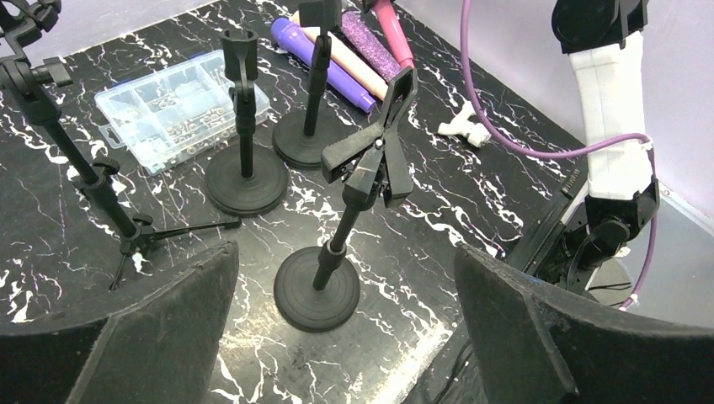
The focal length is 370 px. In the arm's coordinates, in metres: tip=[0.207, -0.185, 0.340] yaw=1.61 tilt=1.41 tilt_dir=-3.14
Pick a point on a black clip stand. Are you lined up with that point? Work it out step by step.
Black clip stand: pixel (316, 288)
Spot straight below the gripper: (288, 357)
Error right in the image: about 0.025 m
Error up in the image: about 0.077 m
Image right, in the arm's axes = (cos(yaw), sin(yaw)) = (cos(1.61), sin(1.61)) = (-0.039, 0.999)
Image up, in the arm's axes = (-sin(yaw), cos(yaw)) = (-0.999, -0.039)
Move = error right * image right + error up * image up = 0.025 * (-0.039, 0.999) + 0.077 * (-0.999, -0.039) = (-0.078, 0.022) m
New position = tip + move = (0.207, -0.185) + (-0.078, 0.022) = (0.129, -0.163) m
Distance to move = sqrt((-0.078)^2 + 0.022^2) = 0.081 m
Lined up (within 0.02 m)? 0.081 >= 0.02, so no
